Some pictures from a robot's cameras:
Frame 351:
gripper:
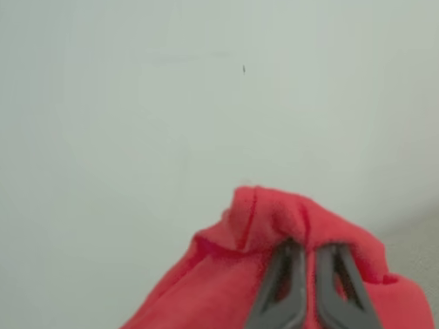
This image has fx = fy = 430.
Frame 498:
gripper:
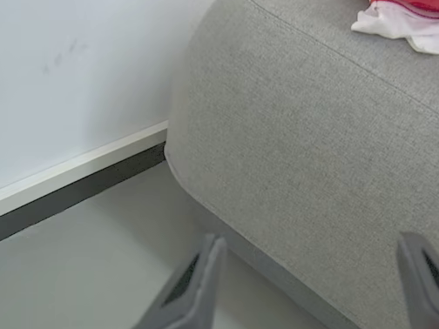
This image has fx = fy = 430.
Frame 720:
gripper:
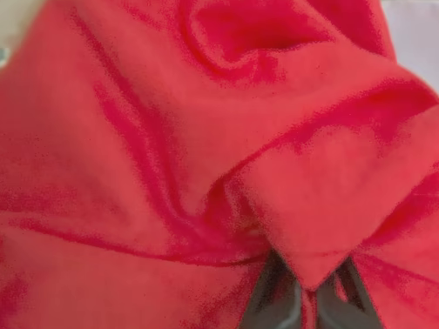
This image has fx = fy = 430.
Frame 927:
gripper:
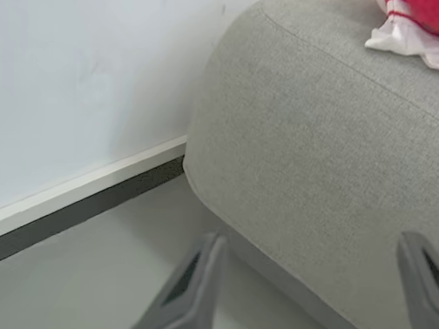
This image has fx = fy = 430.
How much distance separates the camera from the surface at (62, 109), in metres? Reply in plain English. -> The camera is separated from the surface at (62, 109) by 0.487 m.
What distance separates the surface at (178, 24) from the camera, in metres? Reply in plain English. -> Relative to the camera, the surface at (178, 24) sits at a depth of 0.534 m.
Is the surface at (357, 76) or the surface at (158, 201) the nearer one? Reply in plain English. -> For the surface at (357, 76) versus the surface at (158, 201), closer to the camera is the surface at (357, 76).
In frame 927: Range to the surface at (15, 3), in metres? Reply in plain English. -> The surface at (15, 3) appears at a camera distance of 0.397 m.
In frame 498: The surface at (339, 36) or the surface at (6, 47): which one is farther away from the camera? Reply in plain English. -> Between the surface at (339, 36) and the surface at (6, 47), the more distant from the lens is the surface at (6, 47).
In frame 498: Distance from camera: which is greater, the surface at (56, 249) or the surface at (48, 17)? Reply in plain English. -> Ranking the surface at (56, 249) and the surface at (48, 17) by depth, the farther comes out as the surface at (56, 249).
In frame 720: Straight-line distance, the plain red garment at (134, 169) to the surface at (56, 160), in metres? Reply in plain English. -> Taking depth into account, the plain red garment at (134, 169) and the surface at (56, 160) are 0.018 m apart.
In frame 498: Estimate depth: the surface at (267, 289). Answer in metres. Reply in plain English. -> The z-distance from the camera to the surface at (267, 289) is 0.540 m.
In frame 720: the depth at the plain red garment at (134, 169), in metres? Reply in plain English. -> Seen from the camera, the plain red garment at (134, 169) lies at a depth of 0.110 m.
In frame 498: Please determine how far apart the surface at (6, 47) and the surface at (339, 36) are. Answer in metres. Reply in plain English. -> Taking depth into account, the surface at (6, 47) and the surface at (339, 36) are 0.293 m apart.
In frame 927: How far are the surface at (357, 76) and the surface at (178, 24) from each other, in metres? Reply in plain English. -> The vector from the surface at (357, 76) to the surface at (178, 24) has a length of 0.258 m.
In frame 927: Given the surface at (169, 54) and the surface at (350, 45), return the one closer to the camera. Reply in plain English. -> Checking the surface at (169, 54) against the surface at (350, 45), the one with less depth is the surface at (350, 45).
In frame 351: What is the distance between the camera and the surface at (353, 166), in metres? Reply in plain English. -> The camera is separated from the surface at (353, 166) by 0.735 m.
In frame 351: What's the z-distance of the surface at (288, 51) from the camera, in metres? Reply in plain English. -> The surface at (288, 51) appears at a camera distance of 0.584 m.
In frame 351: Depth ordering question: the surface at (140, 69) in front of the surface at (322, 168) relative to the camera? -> yes
